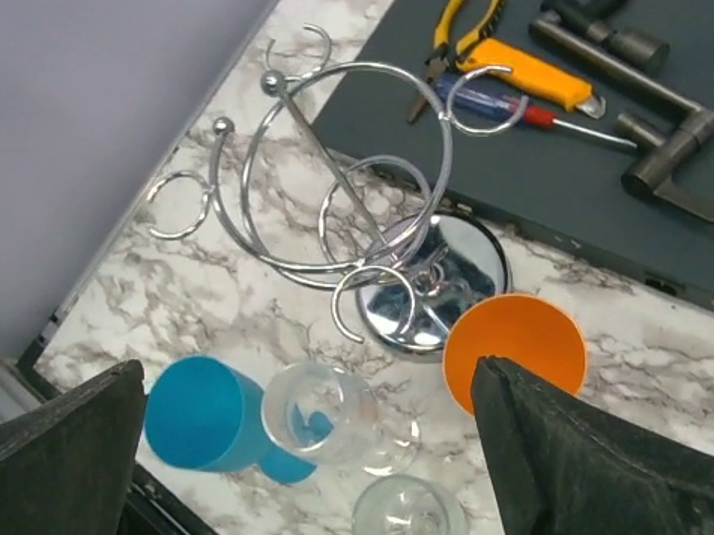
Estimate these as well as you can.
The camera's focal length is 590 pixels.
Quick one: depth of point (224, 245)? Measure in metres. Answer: 0.668 m
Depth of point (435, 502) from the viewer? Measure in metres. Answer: 0.387 m
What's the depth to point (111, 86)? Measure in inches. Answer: 27.7 in
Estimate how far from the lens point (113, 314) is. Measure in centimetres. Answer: 68.6 cm
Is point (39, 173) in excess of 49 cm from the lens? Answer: yes
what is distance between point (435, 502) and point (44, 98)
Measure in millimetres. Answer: 585 mm
